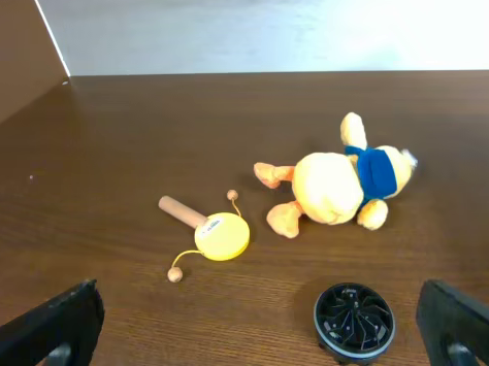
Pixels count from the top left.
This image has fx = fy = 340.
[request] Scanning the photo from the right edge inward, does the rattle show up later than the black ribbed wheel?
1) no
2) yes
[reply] 2
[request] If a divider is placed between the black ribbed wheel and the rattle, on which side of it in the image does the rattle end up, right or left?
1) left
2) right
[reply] 1
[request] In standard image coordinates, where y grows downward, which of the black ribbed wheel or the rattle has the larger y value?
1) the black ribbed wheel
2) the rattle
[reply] 1
